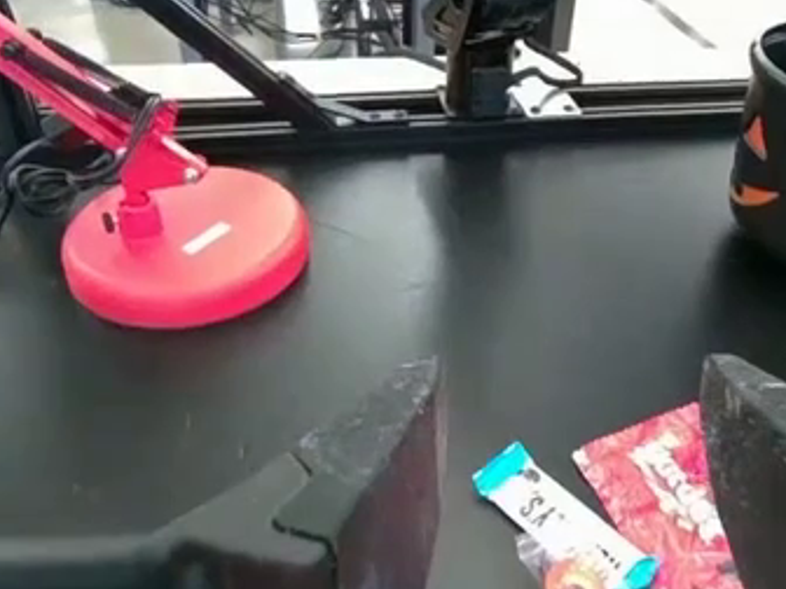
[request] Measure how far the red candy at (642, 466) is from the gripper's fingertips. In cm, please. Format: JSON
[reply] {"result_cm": 28.2}
